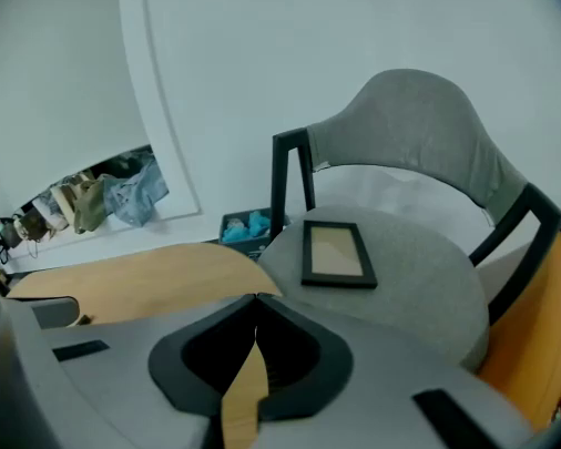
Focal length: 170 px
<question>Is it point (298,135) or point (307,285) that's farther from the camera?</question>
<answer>Point (298,135).</answer>
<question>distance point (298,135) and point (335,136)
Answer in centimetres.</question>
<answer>12.3 centimetres.</answer>
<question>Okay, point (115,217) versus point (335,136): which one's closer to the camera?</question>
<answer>Point (335,136).</answer>
